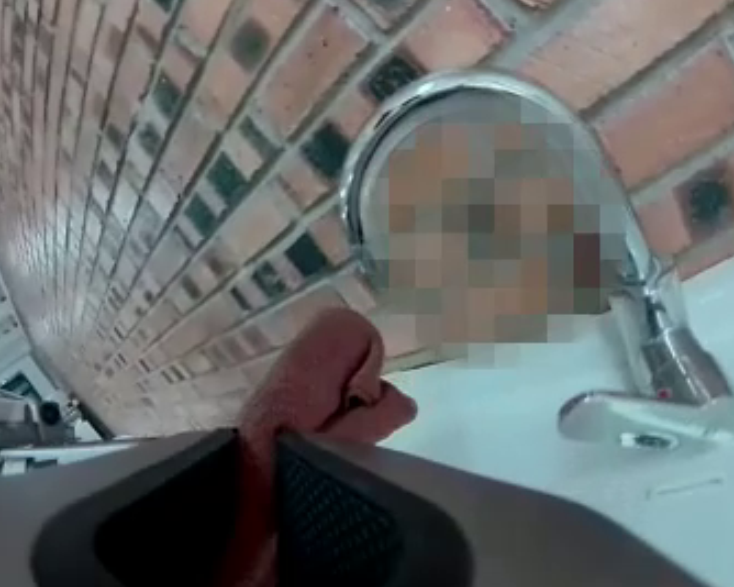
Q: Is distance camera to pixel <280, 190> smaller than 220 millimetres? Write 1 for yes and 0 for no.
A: 0
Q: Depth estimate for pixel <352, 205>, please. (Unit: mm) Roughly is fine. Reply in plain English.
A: 187 millimetres from the camera.
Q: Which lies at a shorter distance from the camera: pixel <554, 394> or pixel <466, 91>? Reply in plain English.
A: It's pixel <466, 91>.
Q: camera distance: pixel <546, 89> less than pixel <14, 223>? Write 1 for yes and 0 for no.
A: 1
